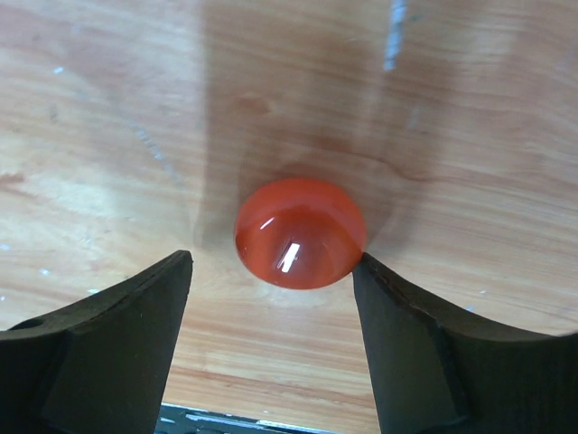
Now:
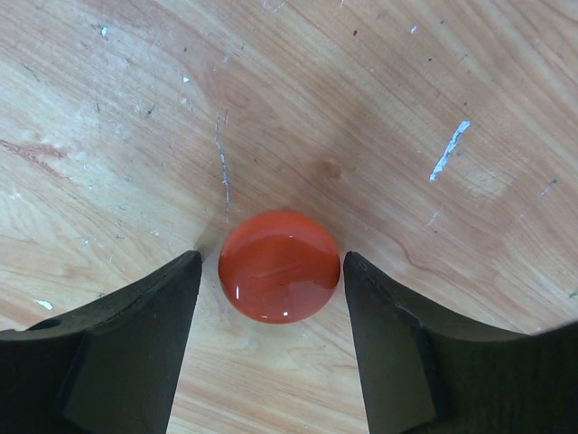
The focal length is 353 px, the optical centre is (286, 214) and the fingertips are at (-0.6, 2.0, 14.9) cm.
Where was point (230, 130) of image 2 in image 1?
[130, 104]
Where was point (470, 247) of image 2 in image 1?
[484, 136]
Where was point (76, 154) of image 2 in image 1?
[30, 174]
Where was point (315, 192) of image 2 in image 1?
[251, 135]
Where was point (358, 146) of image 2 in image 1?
[270, 64]
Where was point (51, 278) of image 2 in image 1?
[85, 273]
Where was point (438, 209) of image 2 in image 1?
[415, 103]
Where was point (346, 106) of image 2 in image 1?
[230, 22]
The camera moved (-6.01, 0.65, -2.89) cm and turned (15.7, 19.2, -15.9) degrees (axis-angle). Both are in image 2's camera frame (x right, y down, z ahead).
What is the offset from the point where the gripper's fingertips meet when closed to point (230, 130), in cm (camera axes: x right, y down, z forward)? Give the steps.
In image 1: (130, 104)
Lens distortion: small
Without the rotation = (130, 104) rotated by (-15.7, -19.2, 15.9) degrees = (9, 130)
Parallax in x = 9 - 230 = -221 px
Pixels from centre = 9 - 286 = -277 px
Depth = (focal length · move right - pixels from centre · move ahead) / parallax = (353 · (-6.01) - (-277) · (-2.89)) / (-221) = (-2121.53 - 800.53) / (-221) = -2922.06 / (-221) = 13.2 cm
Right of the camera = (x - centre x) · depth / focal length = (230 - 286) · 13.2 / 353 = -2.1 cm
Down from the camera = (y - centre y) · depth / focal length = (130 - 214) · 13.2 / 353 = -3.1 cm
From the fingertips = (right, down, depth) - fingertips = (-2.1, -3.1, 13.2) - (-0.6, 2.0, 14.9) = (-1.5, -5.1, -1.7) cm
Between the fingers? no
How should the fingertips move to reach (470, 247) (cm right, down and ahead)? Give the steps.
In image 1: (484, 136)
Lens distortion: small
Without the rotation = (484, 136) rotated by (-15.7, -19.2, 15.9) degrees = (348, 272)
Parallax in x = 348 - 470 = -122 px
Pixels from centre = 348 - 286 = 62 px
Depth = (focal length · move right - pixels from centre · move ahead) / parallax = (353 · (-6.01) - 62 · (-2.89)) / (-122) = (-2121.53 - (-179.18)) / (-122) = -1942.35 / (-122) = 15.9 cm
Right of the camera = (x - centre x) · depth / focal length = (470 - 286) · 15.9 / 353 = 8.3 cm
Down from the camera = (y - centre y) · depth / focal length = (247 - 214) · 15.9 / 353 = 1.5 cm
From the fingertips = (right, down, depth) - fingertips = (8.3, 1.5, 15.9) - (-0.6, 2.0, 14.9) = (8.9, -0.5, 1.0) cm
Between the fingers? no
